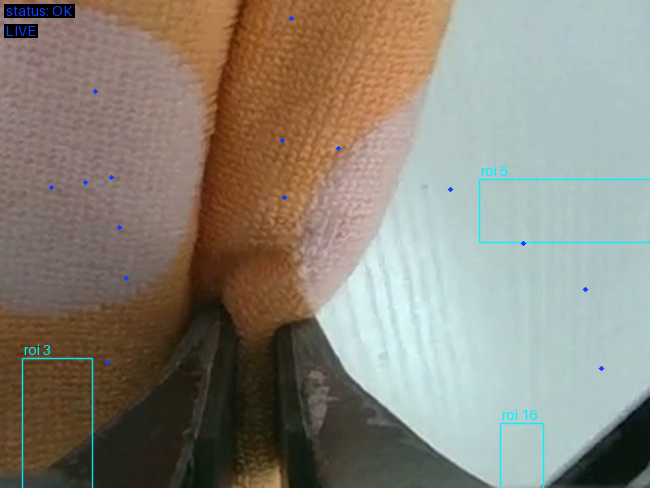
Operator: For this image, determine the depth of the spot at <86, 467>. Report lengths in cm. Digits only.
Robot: 7.9
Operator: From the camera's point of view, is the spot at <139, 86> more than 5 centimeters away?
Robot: yes
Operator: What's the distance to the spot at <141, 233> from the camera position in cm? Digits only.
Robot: 13.0
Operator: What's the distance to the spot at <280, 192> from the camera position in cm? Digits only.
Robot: 13.4
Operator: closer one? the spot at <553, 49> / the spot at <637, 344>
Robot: spot at <553, 49>
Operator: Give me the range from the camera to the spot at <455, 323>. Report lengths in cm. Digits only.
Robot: 21.1
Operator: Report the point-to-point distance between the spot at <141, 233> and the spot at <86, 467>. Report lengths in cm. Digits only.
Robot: 5.6
